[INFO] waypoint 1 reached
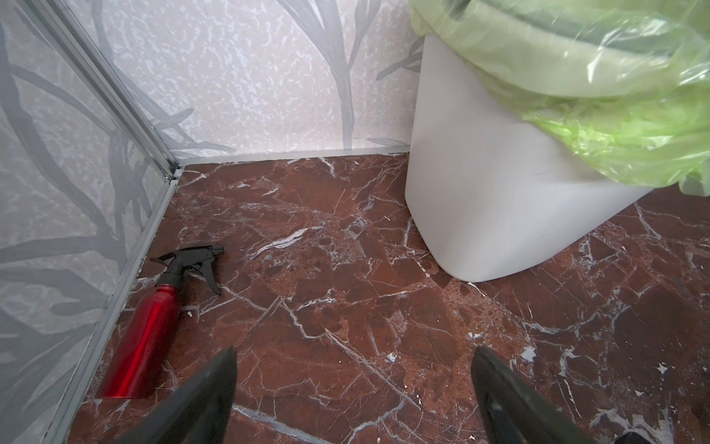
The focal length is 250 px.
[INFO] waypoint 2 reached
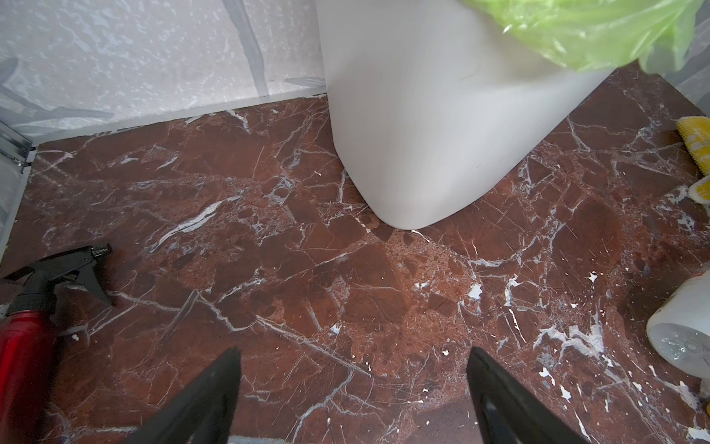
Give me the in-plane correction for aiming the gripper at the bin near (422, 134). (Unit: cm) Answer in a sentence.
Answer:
Shift it 4.9cm to the right and 6.1cm up.
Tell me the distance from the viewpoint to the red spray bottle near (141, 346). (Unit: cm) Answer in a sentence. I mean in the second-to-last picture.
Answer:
It's about 28.8cm away.
